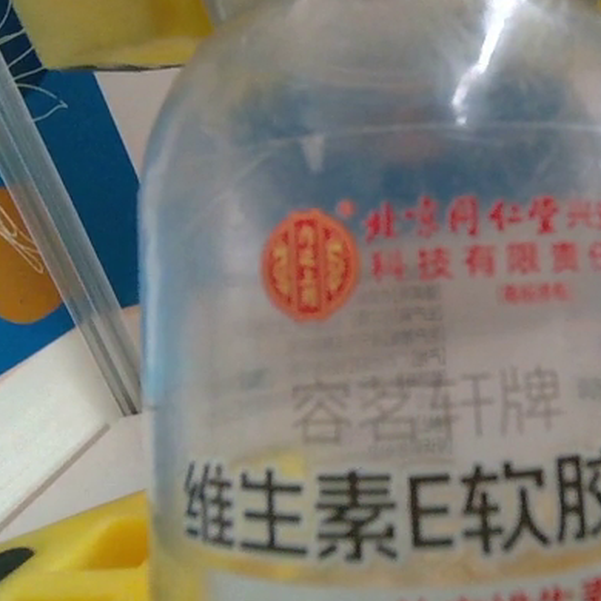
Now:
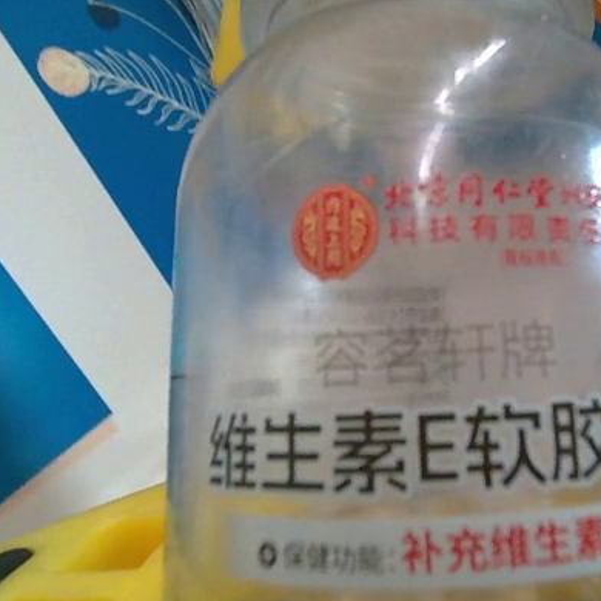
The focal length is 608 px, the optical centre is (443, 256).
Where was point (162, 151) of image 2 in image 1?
out of view
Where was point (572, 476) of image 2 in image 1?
moved
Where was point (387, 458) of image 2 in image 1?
moved
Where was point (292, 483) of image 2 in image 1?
moved
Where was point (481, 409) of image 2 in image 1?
moved
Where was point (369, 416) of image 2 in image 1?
moved
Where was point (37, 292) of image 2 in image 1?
out of view
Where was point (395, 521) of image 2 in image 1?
moved
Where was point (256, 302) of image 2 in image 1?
moved
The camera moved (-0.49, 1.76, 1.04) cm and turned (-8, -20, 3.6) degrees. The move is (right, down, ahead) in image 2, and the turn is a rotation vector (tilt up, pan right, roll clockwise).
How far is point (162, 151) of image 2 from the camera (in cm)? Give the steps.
Match in image 1: out of view, so can't triangulate
Depth ~ 69.7 cm
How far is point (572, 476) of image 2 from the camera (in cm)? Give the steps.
Match in image 1: it moved, so can't triangulate
Depth ~ 4.9 cm
